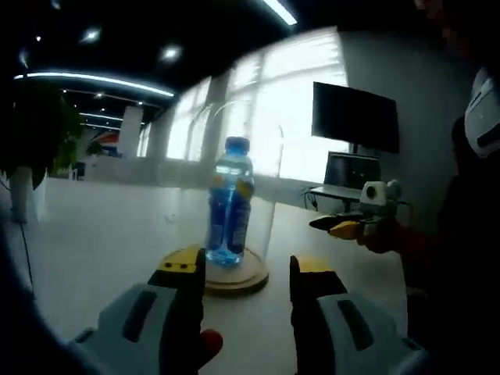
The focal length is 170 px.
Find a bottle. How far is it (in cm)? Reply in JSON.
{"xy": [231, 189], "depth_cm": 23.6}
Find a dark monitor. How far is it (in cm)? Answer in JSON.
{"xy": [349, 115], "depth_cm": 84.5}
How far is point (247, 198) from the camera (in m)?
0.25
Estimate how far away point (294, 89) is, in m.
1.51
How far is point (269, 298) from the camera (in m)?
0.20
